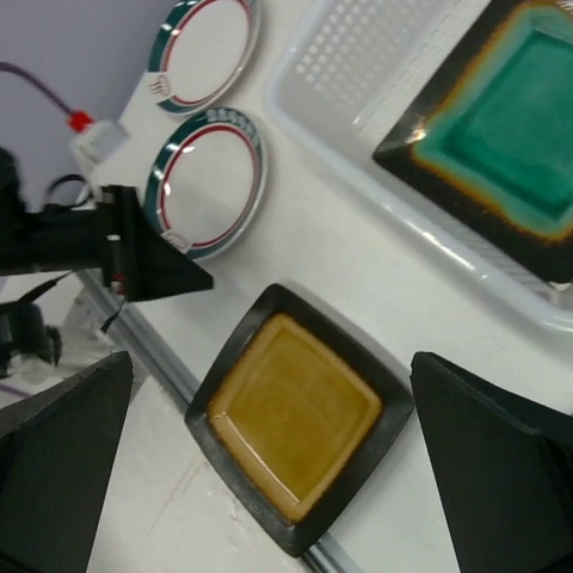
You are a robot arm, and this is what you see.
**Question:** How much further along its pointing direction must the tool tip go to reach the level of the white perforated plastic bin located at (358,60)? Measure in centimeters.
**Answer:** 38.1 cm.

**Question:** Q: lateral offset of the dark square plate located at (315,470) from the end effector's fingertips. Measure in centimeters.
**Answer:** 4.0 cm right.

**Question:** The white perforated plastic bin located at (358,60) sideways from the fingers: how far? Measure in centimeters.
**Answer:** 8.5 cm right.

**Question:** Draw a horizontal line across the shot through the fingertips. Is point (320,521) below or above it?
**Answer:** Below.

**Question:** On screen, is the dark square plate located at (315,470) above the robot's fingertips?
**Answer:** No.

